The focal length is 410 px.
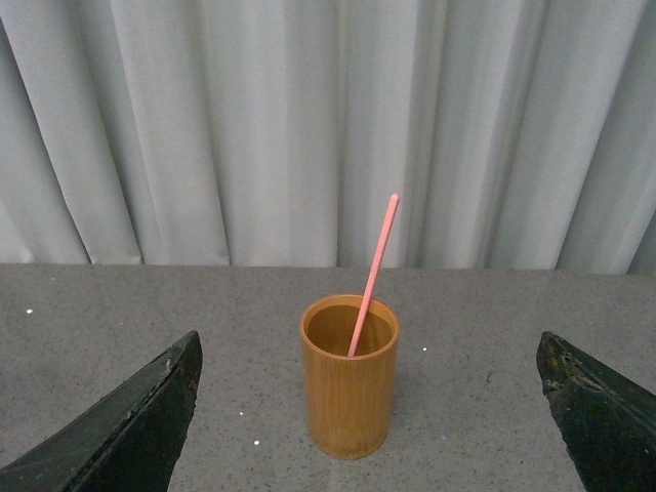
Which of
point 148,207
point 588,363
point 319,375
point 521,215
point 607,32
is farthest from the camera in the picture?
point 521,215

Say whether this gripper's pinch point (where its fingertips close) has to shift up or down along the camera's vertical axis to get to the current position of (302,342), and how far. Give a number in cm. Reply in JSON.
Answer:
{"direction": "down", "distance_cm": 5.2}

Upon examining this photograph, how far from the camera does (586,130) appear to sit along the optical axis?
21.78 inches

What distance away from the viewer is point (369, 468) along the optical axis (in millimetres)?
364

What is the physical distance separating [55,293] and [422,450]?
0.54m

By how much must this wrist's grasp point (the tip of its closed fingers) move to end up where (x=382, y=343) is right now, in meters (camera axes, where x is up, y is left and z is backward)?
(-0.061, -0.041, -0.264)

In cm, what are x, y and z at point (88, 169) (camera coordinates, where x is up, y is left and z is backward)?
(11.2, 33.0, -55.6)

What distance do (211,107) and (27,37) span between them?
21.3 centimetres

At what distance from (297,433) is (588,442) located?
1.153 ft

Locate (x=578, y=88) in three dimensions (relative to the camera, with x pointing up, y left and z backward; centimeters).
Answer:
(21.6, -33.3, -53.8)

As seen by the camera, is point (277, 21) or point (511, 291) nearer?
point (277, 21)

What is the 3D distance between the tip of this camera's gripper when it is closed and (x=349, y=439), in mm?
295

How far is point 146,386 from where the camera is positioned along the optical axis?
0.08 m

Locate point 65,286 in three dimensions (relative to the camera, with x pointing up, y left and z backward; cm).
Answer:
(-5.3, 39.0, -59.8)

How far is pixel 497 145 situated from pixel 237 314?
42.6 cm

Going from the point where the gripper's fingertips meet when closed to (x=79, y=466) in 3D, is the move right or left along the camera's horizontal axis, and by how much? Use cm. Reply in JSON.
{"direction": "left", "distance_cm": 4.5}

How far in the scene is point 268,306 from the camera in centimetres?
56.1

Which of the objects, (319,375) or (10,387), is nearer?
(319,375)

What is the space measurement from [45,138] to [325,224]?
1.287ft

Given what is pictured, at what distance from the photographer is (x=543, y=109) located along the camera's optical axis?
57.2 cm

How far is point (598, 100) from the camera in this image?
533 millimetres

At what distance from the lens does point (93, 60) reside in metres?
0.52

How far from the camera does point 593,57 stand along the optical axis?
20.25 inches

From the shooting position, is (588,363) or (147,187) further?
(147,187)

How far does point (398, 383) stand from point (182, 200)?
1.265 ft

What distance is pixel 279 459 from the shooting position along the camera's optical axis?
0.37 meters

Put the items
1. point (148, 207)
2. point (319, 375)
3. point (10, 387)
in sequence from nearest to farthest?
point (319, 375) < point (10, 387) < point (148, 207)
